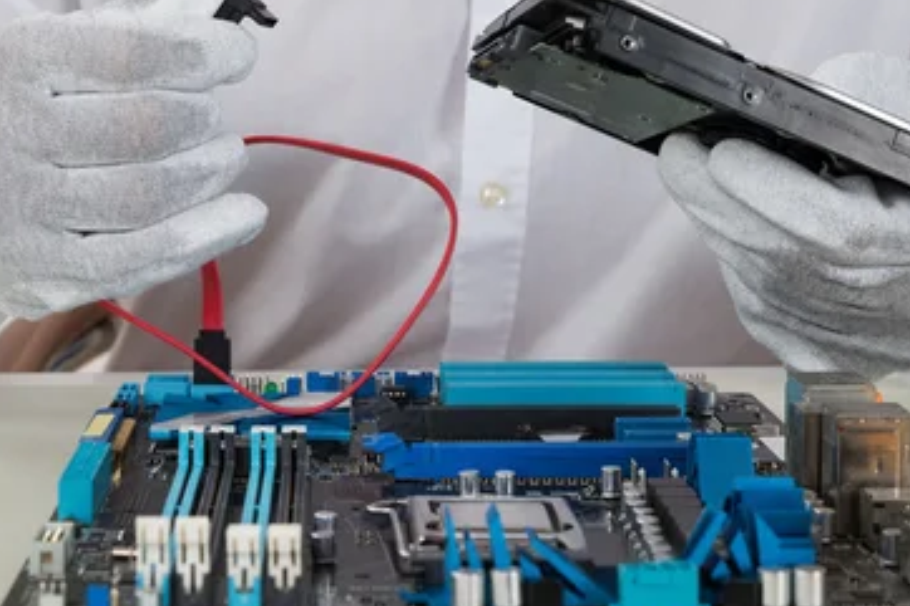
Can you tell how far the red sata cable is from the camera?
Around 34.2 inches.

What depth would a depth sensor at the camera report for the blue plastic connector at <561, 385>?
30.3 inches, roughly.

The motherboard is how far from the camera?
It's roughly 26.5 inches from the lens.

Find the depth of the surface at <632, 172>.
Somewhere near 40.3 inches.

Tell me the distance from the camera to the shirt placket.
I'd say 39.4 inches.

